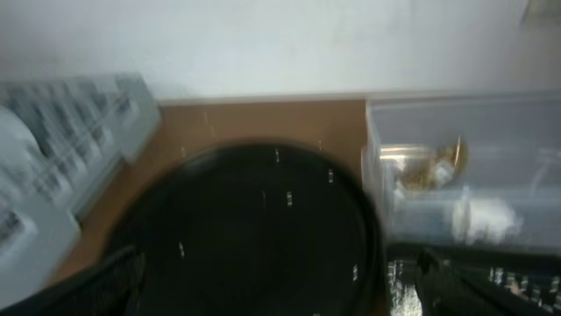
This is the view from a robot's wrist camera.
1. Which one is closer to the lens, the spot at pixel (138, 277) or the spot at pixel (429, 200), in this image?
From the camera's viewpoint, the closer of the spot at pixel (138, 277) and the spot at pixel (429, 200) is the spot at pixel (138, 277).
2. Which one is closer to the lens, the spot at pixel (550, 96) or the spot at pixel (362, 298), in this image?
From the camera's viewpoint, the closer of the spot at pixel (550, 96) and the spot at pixel (362, 298) is the spot at pixel (362, 298).
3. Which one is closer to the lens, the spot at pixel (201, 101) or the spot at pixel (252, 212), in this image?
From the camera's viewpoint, the closer of the spot at pixel (201, 101) and the spot at pixel (252, 212) is the spot at pixel (252, 212).
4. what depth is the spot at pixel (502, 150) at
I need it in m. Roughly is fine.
The camera sees the spot at pixel (502, 150) at a depth of 0.45m.
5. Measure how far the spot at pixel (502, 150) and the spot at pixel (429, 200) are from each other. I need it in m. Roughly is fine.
The distance of the spot at pixel (502, 150) from the spot at pixel (429, 200) is about 0.28m.
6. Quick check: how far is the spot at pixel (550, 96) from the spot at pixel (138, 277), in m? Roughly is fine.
The vector from the spot at pixel (550, 96) to the spot at pixel (138, 277) has a length of 0.54m.
